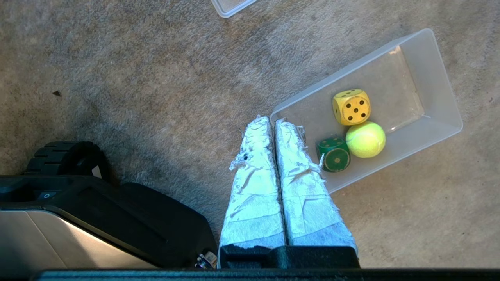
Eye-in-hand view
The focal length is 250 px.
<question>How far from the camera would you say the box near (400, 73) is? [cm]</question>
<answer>44 cm.</answer>
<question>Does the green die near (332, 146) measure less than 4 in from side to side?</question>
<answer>Yes.</answer>
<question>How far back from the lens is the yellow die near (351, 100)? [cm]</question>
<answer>41 cm.</answer>
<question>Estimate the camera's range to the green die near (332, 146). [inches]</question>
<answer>17 in.</answer>
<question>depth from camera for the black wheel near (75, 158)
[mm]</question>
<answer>425 mm.</answer>
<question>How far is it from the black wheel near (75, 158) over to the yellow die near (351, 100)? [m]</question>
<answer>0.47 m.</answer>
